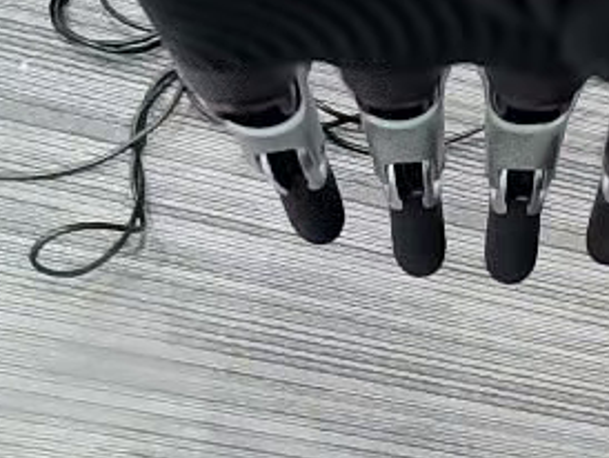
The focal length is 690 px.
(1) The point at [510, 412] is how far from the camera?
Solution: 547 millimetres.
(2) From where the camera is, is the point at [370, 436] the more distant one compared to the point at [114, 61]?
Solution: No.
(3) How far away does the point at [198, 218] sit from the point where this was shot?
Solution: 635 millimetres.
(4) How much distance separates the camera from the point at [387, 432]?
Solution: 550 millimetres.
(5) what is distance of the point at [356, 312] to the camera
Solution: 593 millimetres.
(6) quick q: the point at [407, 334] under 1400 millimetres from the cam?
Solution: Yes.
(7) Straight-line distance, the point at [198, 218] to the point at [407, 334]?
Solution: 201 millimetres.
